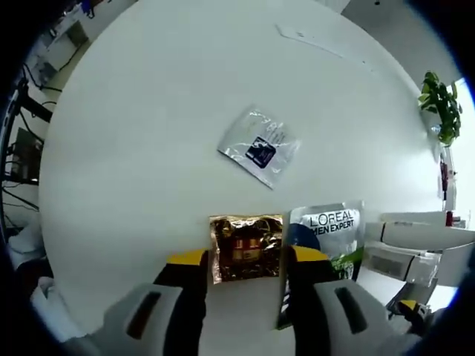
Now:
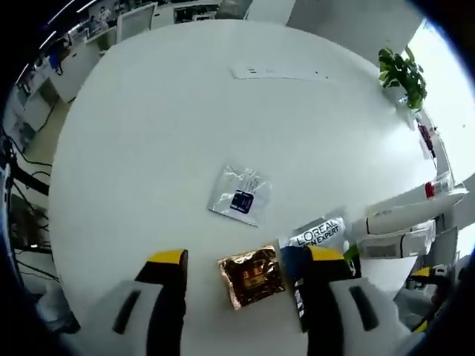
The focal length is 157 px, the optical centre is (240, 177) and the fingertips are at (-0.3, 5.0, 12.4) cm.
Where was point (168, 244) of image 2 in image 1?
[167, 186]
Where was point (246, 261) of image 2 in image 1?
[245, 227]
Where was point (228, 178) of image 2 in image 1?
[252, 120]
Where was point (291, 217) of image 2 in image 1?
[309, 192]
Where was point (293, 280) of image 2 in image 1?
[287, 269]
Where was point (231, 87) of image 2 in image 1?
[274, 40]
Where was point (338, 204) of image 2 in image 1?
[357, 197]
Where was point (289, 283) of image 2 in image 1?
[284, 270]
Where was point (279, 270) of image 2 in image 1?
[280, 250]
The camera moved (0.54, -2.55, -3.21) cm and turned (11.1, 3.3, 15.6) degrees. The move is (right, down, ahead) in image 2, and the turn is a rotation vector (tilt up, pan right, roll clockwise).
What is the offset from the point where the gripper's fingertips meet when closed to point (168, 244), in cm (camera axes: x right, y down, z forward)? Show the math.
Match in image 1: (167, 186)
Lens distortion: too large to triangulate
Depth by eye ~ 15.0 cm
Right of the camera ~ -8.0 cm
Down from the camera ~ 7.4 cm
Offset = (right, down, depth) - fingertips = (-8.0, 7.4, 15.0) - (-0.3, 5.0, 12.4) = (-7.7, 2.4, 2.6) cm
Would the fingertips close on that exact spot? no
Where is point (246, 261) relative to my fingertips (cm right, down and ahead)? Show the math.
Match in image 1: (245, 227)
Lens distortion: small
Corrected for the turn = (245, 227) rotated by (-11.1, -3.3, -15.6) degrees = (255, 260)
Parallax in x = 255 - 246 = 9 px, too small to triangulate
Depth by eye ~ 15.3 cm
Right of the camera ~ 0.6 cm
Down from the camera ~ 9.1 cm
Offset = (right, down, depth) - fingertips = (0.6, 9.1, 15.3) - (-0.3, 5.0, 12.4) = (0.9, 4.1, 2.9) cm
Would the fingertips close on that exact spot? no
